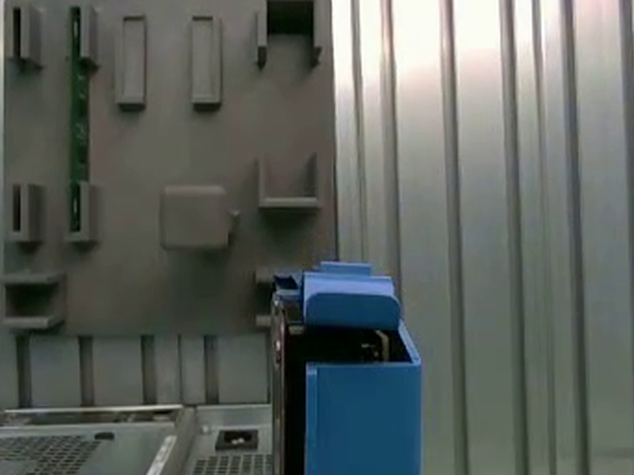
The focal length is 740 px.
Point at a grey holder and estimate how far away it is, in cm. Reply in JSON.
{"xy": [169, 125], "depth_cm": 45.4}
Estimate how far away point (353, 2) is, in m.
0.470
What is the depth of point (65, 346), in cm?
46.1
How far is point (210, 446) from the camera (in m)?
0.397
